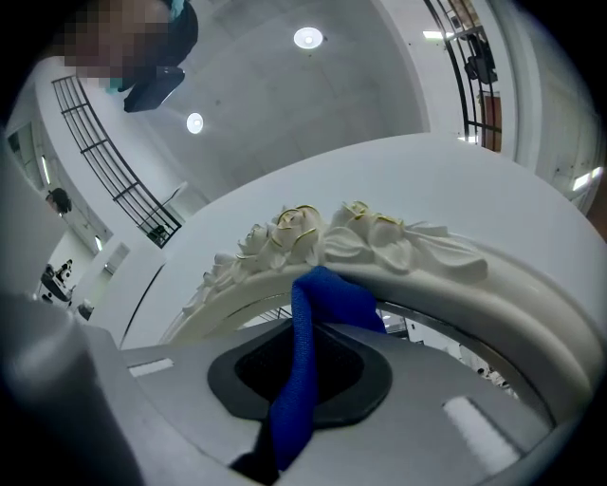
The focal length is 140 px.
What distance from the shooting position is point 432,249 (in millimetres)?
69

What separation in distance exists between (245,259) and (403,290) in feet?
0.481

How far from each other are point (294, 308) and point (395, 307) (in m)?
0.076

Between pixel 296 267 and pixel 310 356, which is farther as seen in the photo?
pixel 296 267

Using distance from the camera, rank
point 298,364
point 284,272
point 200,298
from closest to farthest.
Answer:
point 298,364, point 284,272, point 200,298

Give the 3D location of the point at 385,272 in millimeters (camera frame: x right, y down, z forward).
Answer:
(53, 17, 83)

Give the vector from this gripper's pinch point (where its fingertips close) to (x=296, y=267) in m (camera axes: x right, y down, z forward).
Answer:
(0.001, -0.035, 0.016)

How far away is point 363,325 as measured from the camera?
3.69 inches

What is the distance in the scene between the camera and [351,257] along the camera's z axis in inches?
3.87

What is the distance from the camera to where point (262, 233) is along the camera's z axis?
148mm

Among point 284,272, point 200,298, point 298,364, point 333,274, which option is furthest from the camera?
point 200,298

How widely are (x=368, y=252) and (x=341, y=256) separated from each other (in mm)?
19

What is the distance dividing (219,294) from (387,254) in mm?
172

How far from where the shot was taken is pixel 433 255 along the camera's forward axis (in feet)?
0.220

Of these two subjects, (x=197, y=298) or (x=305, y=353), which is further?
(x=197, y=298)

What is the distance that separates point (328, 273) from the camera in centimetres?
11.1

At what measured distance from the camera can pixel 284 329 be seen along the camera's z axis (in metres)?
0.084

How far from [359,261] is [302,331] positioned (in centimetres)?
6.2

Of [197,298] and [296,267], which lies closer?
[296,267]

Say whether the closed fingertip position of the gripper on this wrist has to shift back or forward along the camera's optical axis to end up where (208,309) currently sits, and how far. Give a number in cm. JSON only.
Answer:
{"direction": "forward", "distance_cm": 4.3}

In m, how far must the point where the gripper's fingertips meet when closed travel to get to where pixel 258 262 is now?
0.064

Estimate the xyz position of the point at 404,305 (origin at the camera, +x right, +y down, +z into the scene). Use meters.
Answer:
(0.072, 0.042, 0.085)

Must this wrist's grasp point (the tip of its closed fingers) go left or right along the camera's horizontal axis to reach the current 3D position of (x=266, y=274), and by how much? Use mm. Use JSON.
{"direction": "left", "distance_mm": 29}

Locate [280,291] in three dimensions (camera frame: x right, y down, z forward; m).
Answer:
(-0.023, 0.047, 0.142)

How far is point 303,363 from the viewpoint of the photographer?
0.240ft

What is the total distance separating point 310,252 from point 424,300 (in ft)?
0.290

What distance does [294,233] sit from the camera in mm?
127
